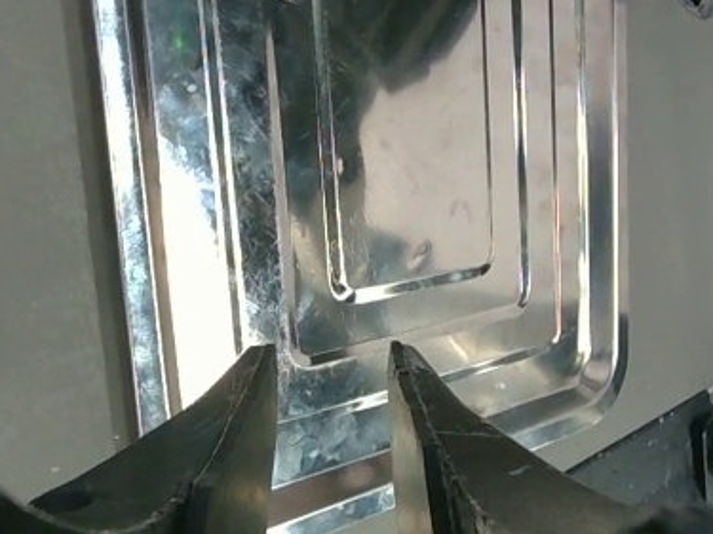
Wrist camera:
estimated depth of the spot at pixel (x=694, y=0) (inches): 10.5
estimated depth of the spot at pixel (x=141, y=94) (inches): 9.3
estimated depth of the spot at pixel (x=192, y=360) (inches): 10.0
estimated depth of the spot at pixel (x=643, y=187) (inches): 15.9
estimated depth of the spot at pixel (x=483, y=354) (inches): 13.5
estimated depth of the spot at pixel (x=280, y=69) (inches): 10.5
